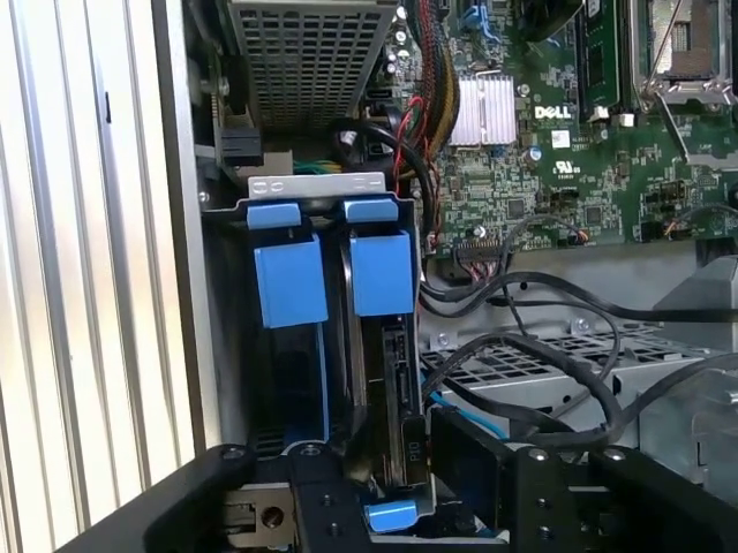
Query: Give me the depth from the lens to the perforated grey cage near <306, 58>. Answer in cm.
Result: Roughly 17.3 cm
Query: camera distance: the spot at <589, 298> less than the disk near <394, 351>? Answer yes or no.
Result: No
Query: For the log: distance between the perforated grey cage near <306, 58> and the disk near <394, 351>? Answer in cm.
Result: Roughly 11.6 cm
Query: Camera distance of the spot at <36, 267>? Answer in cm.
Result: Roughly 27.3 cm
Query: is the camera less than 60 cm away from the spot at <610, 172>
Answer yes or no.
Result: Yes
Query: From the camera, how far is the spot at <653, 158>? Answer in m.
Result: Roughly 0.320 m
